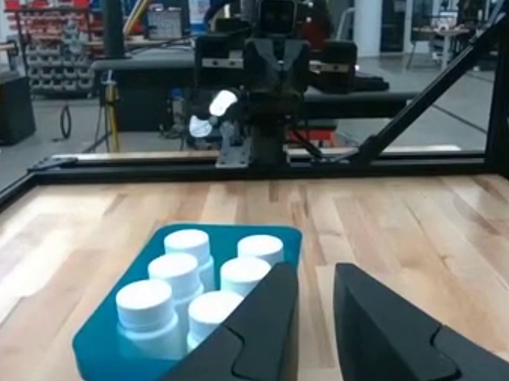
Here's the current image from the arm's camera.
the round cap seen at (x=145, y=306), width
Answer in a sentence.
From the image, the width of the round cap seen at (x=145, y=306) is estimated at 3.4 cm.
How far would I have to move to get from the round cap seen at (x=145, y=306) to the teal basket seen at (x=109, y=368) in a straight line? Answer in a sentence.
The round cap seen at (x=145, y=306) and the teal basket seen at (x=109, y=368) are 4.3 cm apart.
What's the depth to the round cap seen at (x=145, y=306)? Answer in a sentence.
From the viewpoint of this photo, the round cap seen at (x=145, y=306) is 31.1 cm away.
